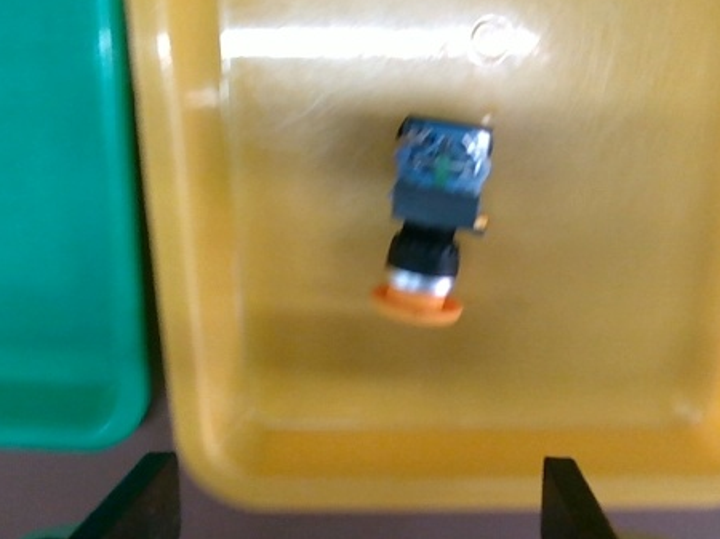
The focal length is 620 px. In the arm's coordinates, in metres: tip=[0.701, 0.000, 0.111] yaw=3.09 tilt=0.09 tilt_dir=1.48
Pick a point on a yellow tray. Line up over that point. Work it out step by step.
Yellow tray: pixel (653, 24)
Where the gripper would land: (381, 328)
Offset right in the image: about 0.111 m
Offset up in the image: about 0.129 m
Image right, in the arm's axes = (cos(yaw), sin(yaw)) = (cos(3.09), sin(3.09)) = (-0.999, 0.052)
Image up, in the arm's axes = (-sin(yaw), cos(yaw)) = (-0.052, -0.999)
Move = offset right * image right + offset up * image up = 0.111 * (-0.999, 0.052) + 0.129 * (-0.052, -0.999) = (-0.118, -0.123) m
Target = tip + move = (0.701, 0.000) + (-0.118, -0.123) = (0.583, -0.123) m
Distance to move = sqrt((-0.118)^2 + (-0.123)^2) = 0.170 m
Lined up before the move (within 0.02 m)? 0.170 >= 0.02, so no
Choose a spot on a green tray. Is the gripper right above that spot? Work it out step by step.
Green tray: pixel (16, 296)
Where the gripper would land: (381, 328)
Offset right in the image: about -0.163 m
Offset up in the image: about 0.016 m
Image right, in the arm's axes = (cos(yaw), sin(yaw)) = (cos(3.09), sin(3.09)) = (-0.999, 0.052)
Image up, in the arm's axes = (-sin(yaw), cos(yaw)) = (-0.052, -0.999)
Move = offset right * image right + offset up * image up = -0.163 * (-0.999, 0.052) + 0.016 * (-0.052, -0.999) = (0.162, -0.024) m
Target = tip + move = (0.701, 0.000) + (0.162, -0.024) = (0.863, -0.024) m
Distance to move = sqrt(0.162^2 + (-0.024)^2) = 0.164 m
Lined up (within 0.02 m)? 0.164 >= 0.02, so no
